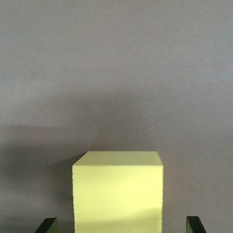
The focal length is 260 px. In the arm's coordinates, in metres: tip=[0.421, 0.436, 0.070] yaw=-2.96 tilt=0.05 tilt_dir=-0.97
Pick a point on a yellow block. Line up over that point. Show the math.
Yellow block: at (118, 197)
Spot straight below the gripper: (123, 216)
Error right in the picture ≈ -0.004 m
Error up in the picture ≈ 0.014 m
Picture right, in the arm's axes = (cos(yaw), sin(yaw)) = (cos(-2.96), sin(-2.96)) = (-0.984, -0.181)
Picture up, in the arm's axes = (-sin(yaw), cos(yaw)) = (0.181, -0.984)
Move = error right × picture right + error up × picture up = -0.004 × (-0.984, -0.181) + 0.014 × (0.181, -0.984) = (0.006, -0.013) m
Goal = tip + move = (0.421, 0.436) + (0.006, -0.013) = (0.427, 0.423) m
Distance to move = √(0.006² + (-0.013)²) = 0.014 m
Lined up already (within 0.02 m)? 0.014 < 0.02, so yes
